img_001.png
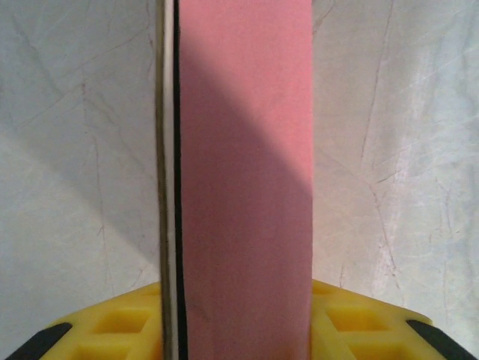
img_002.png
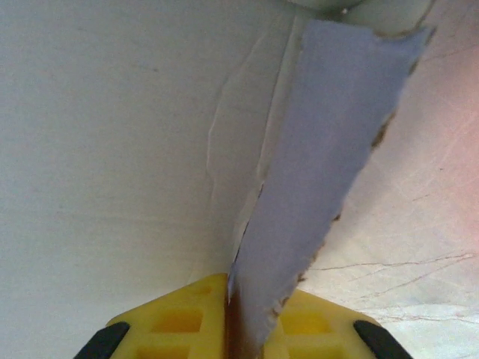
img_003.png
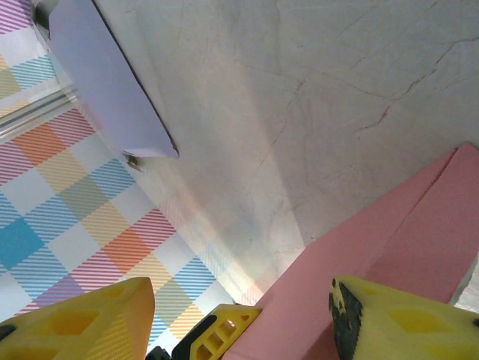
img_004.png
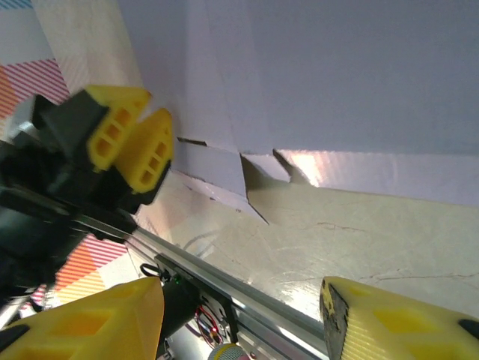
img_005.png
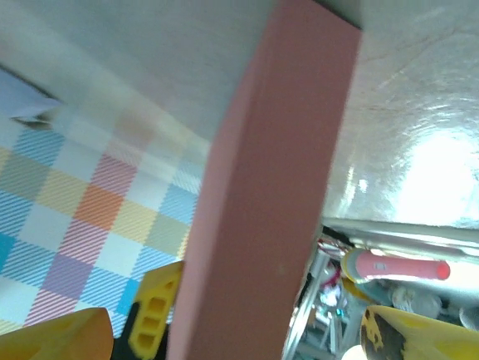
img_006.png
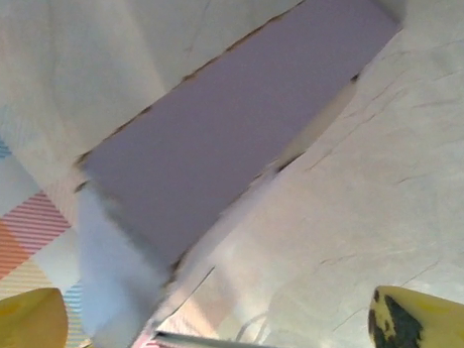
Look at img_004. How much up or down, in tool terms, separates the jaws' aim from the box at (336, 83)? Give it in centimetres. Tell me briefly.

Just 5.2 centimeters up.

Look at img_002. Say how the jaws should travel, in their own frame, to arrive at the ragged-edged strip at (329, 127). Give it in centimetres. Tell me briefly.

Looks like 1.5 centimeters right, 5.8 centimeters up and 1.7 centimeters back.

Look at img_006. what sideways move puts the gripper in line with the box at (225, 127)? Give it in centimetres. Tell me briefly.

Probably 0.2 centimeters right.

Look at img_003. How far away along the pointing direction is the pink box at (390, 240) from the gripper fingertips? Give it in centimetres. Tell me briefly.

Around 3.4 centimeters forward.

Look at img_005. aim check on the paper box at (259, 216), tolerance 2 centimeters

no

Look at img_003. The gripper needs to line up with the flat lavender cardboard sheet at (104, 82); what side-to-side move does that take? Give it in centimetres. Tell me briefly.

19.5 centimeters left, more or less.

